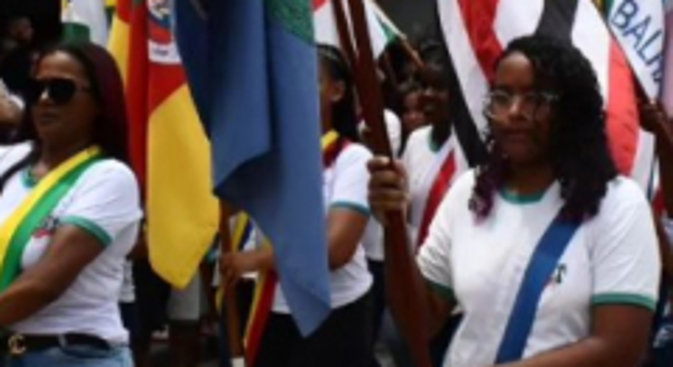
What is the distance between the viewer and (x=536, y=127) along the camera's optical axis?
14.8 ft

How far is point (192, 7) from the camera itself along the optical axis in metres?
4.69

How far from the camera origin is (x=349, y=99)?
23.4 feet

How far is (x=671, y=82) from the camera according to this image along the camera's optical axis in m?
7.02

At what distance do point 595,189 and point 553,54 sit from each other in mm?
342

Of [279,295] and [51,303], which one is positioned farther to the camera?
[279,295]

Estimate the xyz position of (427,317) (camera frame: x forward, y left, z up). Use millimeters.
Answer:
(4599, -212, -313)

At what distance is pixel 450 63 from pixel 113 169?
100 centimetres

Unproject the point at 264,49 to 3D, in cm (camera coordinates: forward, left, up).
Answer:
(465, 17, 32)

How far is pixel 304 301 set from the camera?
4671mm

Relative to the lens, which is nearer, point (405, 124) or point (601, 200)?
point (601, 200)

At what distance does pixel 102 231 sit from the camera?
4.92 m

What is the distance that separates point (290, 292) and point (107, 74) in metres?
0.87

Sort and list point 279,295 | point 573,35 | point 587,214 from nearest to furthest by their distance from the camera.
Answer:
point 587,214, point 573,35, point 279,295

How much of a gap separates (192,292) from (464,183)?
7310mm

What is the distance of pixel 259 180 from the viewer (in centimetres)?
472

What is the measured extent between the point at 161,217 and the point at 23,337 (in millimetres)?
1442

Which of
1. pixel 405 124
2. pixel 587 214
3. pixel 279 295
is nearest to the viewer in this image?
pixel 587 214

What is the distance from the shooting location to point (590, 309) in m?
4.40

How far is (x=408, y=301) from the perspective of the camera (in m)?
4.51

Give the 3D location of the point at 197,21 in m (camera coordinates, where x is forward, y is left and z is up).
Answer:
(4.71, 0.34, 0.39)

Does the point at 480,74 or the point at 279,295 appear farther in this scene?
the point at 279,295

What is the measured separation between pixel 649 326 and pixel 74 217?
57.6 inches
